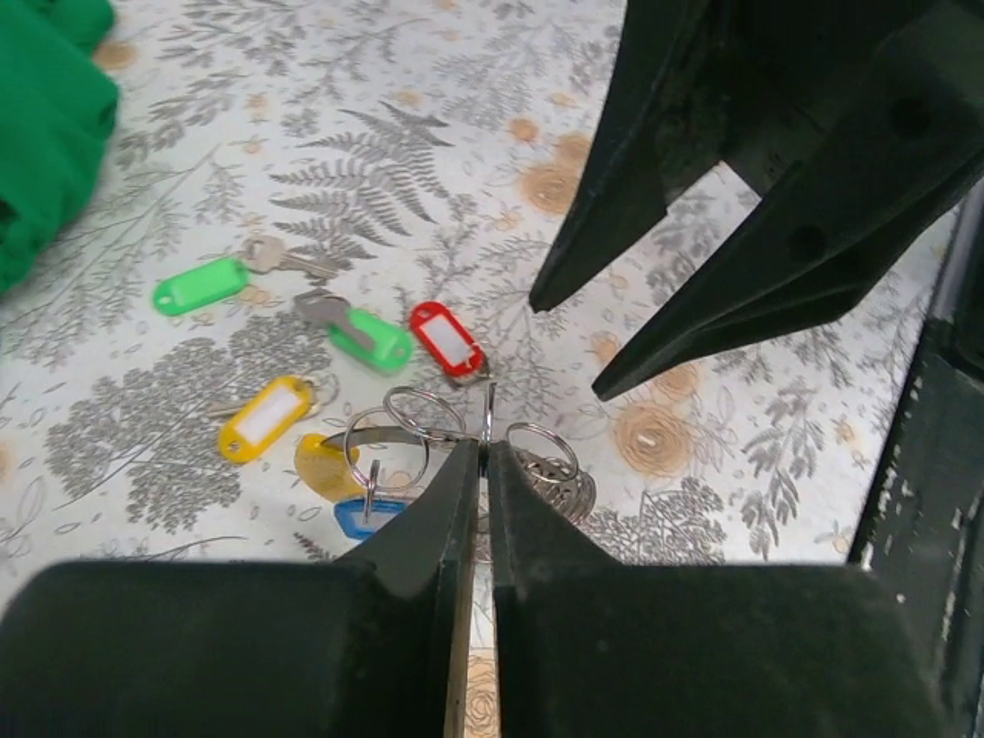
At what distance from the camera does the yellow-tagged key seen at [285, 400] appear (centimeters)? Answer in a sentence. The yellow-tagged key seen at [285, 400] sits 27.9 cm from the camera.
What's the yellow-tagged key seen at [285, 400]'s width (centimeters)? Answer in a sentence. The yellow-tagged key seen at [285, 400] measures 2.1 cm across.
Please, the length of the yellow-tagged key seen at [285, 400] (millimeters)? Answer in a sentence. Based on the photo, the length of the yellow-tagged key seen at [285, 400] is estimated at 49 mm.
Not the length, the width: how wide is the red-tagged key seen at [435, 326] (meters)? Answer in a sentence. The estimated width of the red-tagged key seen at [435, 326] is 0.021 m.
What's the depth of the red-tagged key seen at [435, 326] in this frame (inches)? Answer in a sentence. From the viewpoint of this photo, the red-tagged key seen at [435, 326] is 12.3 in away.
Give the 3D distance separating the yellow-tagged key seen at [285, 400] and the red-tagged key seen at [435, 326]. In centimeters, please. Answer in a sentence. The distance of the yellow-tagged key seen at [285, 400] from the red-tagged key seen at [435, 326] is about 8.4 cm.
